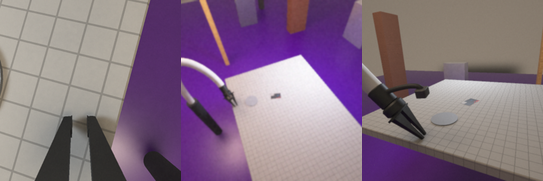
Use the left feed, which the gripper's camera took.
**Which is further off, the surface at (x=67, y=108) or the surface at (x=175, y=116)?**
The surface at (x=175, y=116)

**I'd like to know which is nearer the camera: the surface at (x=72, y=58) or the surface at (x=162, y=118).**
The surface at (x=72, y=58)

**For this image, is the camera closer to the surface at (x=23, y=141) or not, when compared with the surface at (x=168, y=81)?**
Yes

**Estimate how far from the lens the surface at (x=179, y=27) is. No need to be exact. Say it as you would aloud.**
Seventy-seven centimetres

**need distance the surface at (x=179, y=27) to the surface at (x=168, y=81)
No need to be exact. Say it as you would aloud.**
Twenty-six centimetres

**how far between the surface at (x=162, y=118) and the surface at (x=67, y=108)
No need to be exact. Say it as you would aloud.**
Seventy-one centimetres

